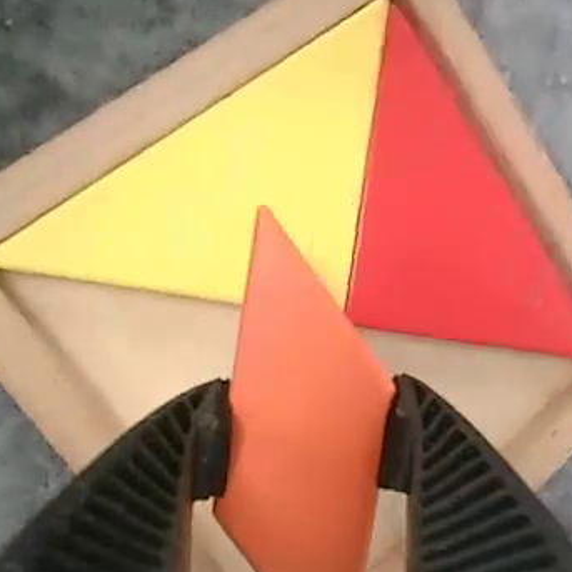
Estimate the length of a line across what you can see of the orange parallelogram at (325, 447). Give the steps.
Actual size ≈ 2.4 cm
Opposite edges: (232, 433), (380, 456)
Apparent size = √((380 − 232)² + (456 − 433)²) = 150 px
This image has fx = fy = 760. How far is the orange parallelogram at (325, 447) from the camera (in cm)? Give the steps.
Distance from the camera = focal length × actual size ÷ apparent size = 760 × 2.4 ÷ 150 = 12.2 cm
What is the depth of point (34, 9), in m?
0.15
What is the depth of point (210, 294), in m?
0.15
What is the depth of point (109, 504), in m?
0.09
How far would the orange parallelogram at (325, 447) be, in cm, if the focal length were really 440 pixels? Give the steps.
Distance from the camera = focal length × actual size ÷ apparent size = 440 × 2.4 ÷ 150 = 7.0 cm
